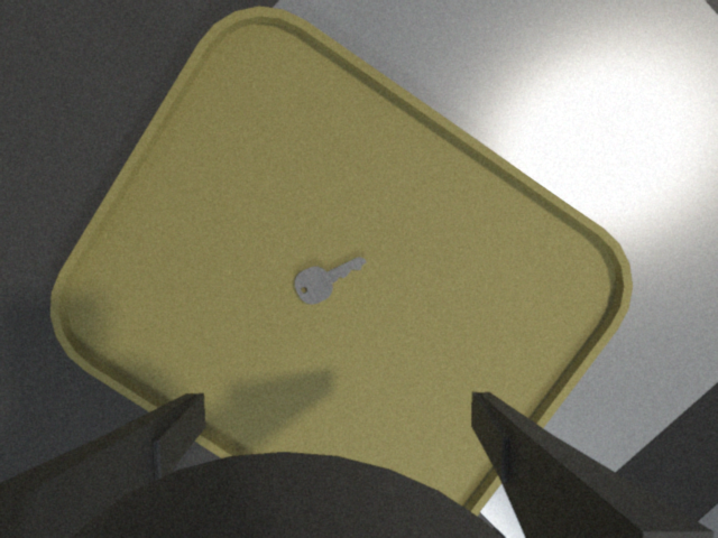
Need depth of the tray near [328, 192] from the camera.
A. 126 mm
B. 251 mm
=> B.
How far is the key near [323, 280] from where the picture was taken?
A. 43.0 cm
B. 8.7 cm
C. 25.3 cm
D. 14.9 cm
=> C.
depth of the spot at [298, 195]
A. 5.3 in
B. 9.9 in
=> B.
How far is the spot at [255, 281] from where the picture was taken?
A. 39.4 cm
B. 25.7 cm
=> B.
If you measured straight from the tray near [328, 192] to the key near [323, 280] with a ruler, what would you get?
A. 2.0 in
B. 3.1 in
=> A.
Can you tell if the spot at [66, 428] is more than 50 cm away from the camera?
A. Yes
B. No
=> B.
